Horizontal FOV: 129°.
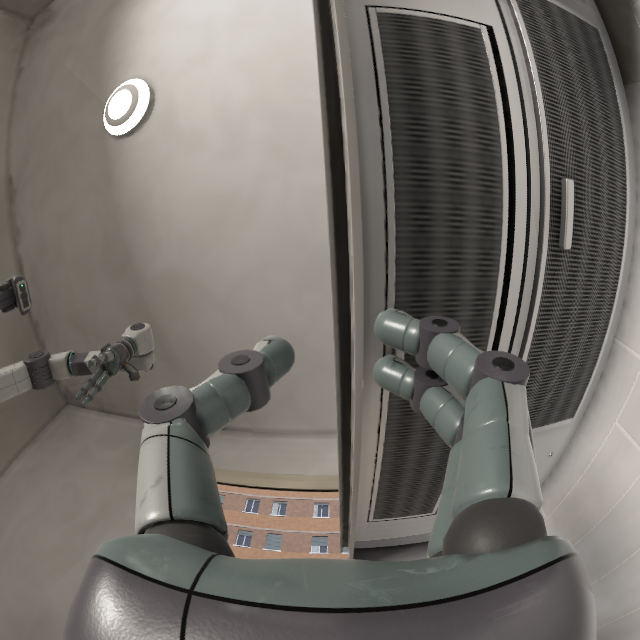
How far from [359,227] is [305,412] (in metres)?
1.674

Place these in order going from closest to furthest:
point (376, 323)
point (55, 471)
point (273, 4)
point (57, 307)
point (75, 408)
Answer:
1. point (376, 323)
2. point (273, 4)
3. point (55, 471)
4. point (57, 307)
5. point (75, 408)

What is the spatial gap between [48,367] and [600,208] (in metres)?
1.155

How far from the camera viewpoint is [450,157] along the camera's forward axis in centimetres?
16.5

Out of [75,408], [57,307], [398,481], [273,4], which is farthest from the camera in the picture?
[75,408]

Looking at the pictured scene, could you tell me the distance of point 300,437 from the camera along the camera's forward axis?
174.5 cm

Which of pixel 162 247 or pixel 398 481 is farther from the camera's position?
pixel 162 247

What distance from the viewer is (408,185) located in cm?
17.6

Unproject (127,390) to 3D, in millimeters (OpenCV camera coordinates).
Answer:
(-1460, 535, 1760)

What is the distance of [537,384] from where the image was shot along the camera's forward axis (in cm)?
22.7

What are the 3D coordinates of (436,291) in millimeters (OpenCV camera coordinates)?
(90, -22, 205)

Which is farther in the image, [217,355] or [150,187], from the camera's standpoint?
[217,355]

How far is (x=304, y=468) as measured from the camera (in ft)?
4.920

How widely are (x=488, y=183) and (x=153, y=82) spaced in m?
1.781

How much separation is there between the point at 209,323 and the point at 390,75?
152.6cm

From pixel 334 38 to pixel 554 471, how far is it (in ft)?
1.932

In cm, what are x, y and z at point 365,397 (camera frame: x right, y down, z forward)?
(4.1, 6.9, 24.5)

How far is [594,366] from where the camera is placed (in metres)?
0.217

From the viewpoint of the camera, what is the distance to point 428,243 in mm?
191

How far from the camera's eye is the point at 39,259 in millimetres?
1383

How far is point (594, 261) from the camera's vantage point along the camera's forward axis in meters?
0.175

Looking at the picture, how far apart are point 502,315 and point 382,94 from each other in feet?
0.663
